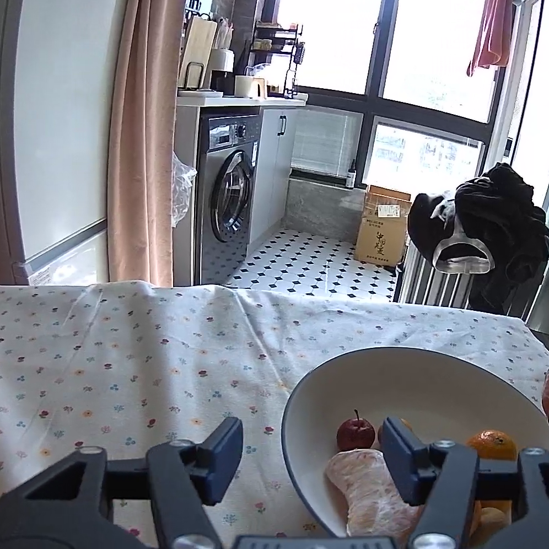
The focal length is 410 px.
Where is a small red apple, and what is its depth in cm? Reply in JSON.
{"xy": [353, 434], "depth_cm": 26.8}
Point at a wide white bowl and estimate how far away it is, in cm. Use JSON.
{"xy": [445, 397], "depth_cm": 32.2}
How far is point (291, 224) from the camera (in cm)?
284.1
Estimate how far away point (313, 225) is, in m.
2.833
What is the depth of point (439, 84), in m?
2.221
